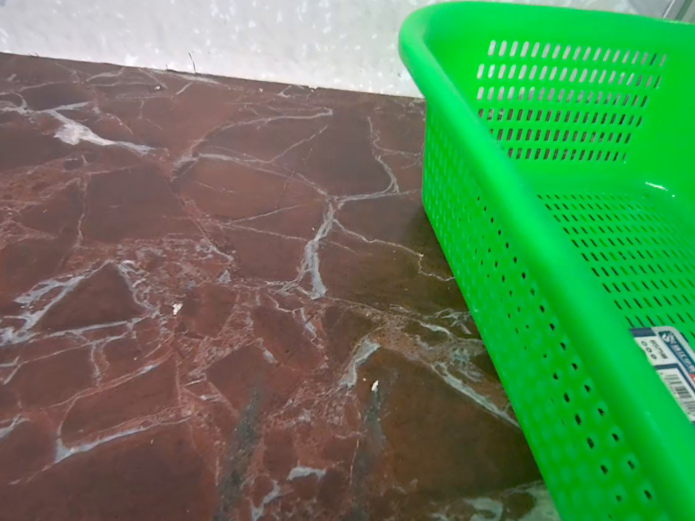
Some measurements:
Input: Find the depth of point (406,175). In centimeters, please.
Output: approx. 32.3 cm
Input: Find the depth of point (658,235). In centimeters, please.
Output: approx. 29.9 cm
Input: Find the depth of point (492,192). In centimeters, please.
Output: approx. 14.2 cm
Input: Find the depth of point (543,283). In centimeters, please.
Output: approx. 12.0 cm
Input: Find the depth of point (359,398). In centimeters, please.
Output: approx. 19.6 cm
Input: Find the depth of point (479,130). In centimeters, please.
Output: approx. 16.3 cm
